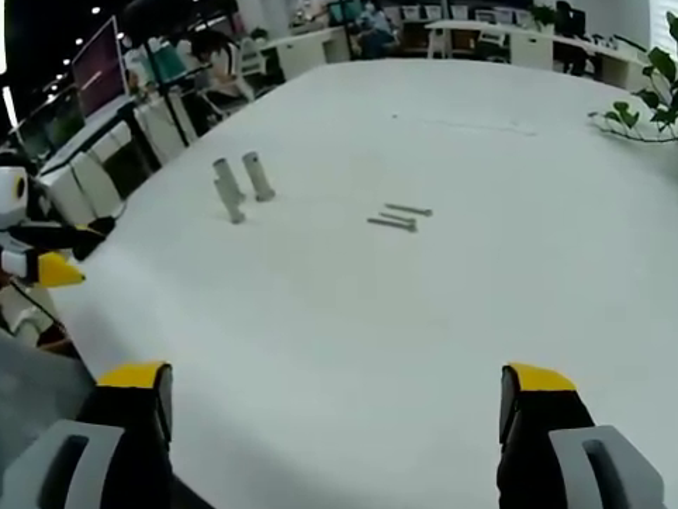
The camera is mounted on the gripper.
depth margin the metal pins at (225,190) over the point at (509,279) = 131mm.
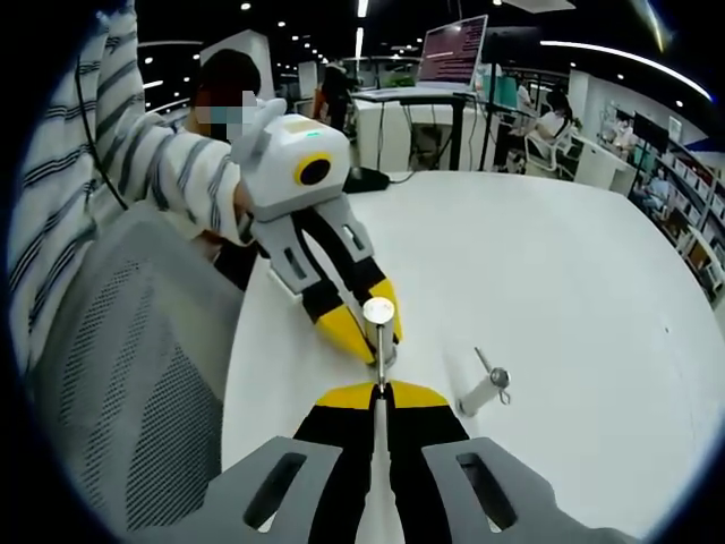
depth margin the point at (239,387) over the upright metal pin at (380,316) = 27mm.
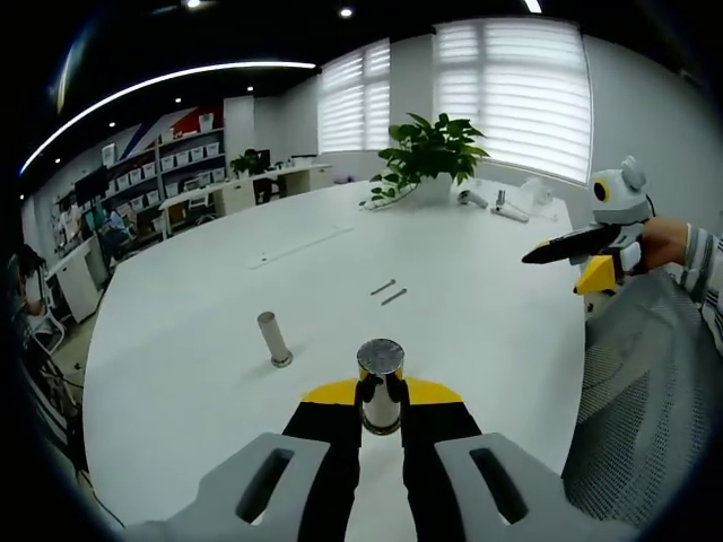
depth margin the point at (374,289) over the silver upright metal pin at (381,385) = 279mm.
